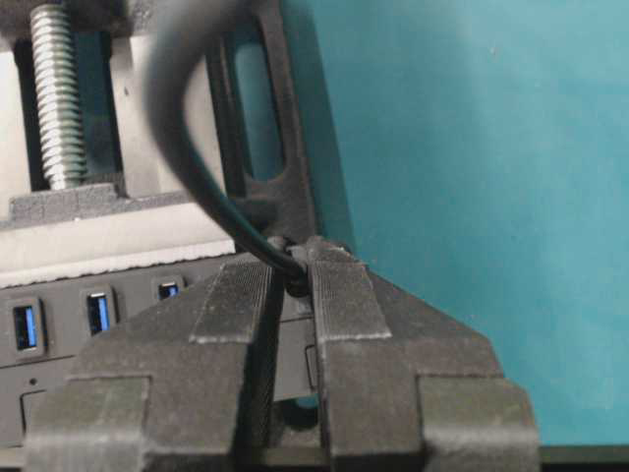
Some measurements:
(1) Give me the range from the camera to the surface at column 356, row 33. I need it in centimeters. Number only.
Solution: 26
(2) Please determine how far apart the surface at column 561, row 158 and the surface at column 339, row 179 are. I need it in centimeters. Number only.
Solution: 9
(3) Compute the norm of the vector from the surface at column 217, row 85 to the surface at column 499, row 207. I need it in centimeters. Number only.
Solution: 12
